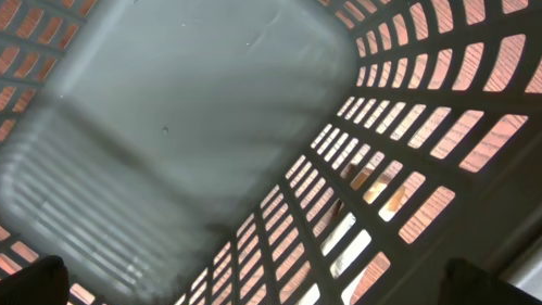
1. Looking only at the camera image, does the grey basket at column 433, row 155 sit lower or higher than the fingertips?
higher
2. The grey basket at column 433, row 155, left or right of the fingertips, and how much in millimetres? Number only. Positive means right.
+87
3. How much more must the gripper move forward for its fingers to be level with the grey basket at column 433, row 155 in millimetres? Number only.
76
